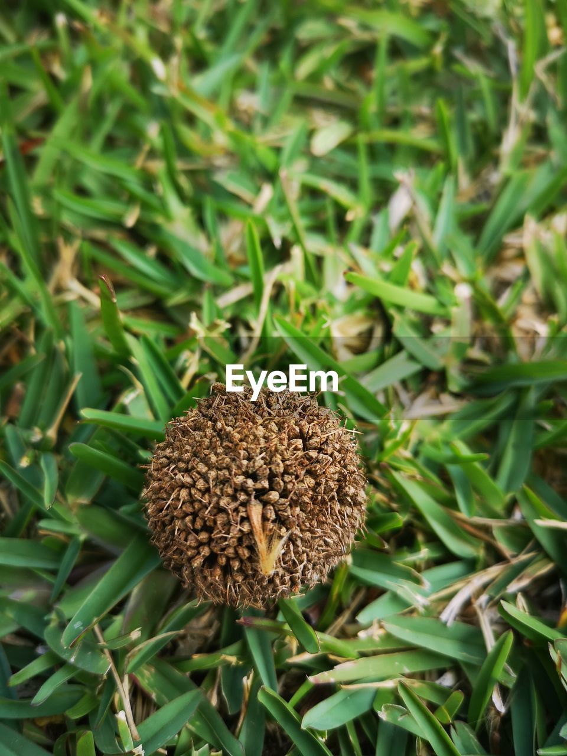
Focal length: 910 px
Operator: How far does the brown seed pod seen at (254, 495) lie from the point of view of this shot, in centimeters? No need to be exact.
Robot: 11
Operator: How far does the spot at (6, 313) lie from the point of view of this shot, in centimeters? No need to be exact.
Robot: 16
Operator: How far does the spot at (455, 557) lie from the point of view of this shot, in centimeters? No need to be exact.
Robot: 15
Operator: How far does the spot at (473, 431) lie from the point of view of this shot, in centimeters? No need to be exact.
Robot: 15
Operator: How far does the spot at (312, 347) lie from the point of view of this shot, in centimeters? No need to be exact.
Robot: 14
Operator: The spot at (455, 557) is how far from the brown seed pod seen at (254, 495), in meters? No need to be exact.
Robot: 0.05
